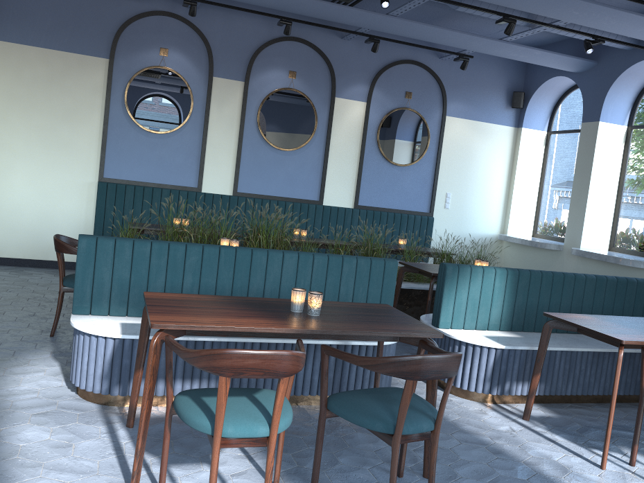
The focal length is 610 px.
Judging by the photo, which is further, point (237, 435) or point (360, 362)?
point (360, 362)

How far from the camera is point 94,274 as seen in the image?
385 cm

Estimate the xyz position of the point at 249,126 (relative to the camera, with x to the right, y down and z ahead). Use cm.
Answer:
(-99, -156, 830)

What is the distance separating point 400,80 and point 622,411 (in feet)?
18.7

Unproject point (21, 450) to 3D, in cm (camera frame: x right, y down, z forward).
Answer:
(-144, 101, 297)

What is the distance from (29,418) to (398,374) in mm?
2092

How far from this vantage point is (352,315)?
10.9ft

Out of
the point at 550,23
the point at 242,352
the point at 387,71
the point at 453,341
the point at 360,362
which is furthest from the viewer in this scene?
the point at 387,71

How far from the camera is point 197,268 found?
13.3 ft

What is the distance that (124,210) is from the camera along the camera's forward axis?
25.7 ft

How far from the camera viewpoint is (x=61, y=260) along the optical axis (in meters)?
4.80

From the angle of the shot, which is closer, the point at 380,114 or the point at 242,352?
the point at 242,352

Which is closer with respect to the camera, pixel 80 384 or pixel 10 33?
pixel 80 384

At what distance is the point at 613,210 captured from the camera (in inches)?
326

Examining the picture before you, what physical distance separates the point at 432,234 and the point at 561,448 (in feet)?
18.7

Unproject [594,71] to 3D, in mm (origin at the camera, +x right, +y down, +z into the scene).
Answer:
(3635, -2266, 8173)

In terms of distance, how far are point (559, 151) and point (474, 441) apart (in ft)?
22.4

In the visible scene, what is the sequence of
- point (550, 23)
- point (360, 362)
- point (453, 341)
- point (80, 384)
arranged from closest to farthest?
point (360, 362)
point (80, 384)
point (453, 341)
point (550, 23)

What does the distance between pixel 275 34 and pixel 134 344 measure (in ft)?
19.0

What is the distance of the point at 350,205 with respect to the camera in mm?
8905

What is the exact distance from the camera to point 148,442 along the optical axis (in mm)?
3213

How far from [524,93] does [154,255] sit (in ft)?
24.0

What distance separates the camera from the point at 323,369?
280 cm
